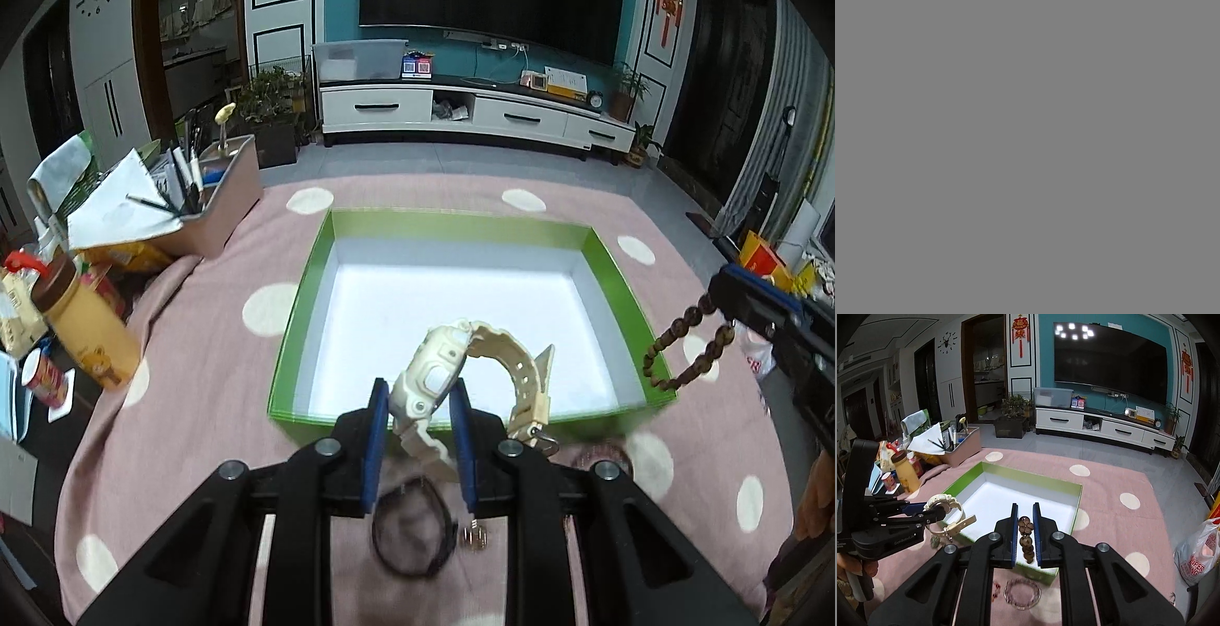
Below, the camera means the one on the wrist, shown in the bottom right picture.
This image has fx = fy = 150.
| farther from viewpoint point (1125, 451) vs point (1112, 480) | point (1125, 451) |
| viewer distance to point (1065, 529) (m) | 0.29 |
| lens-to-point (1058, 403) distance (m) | 1.63 |
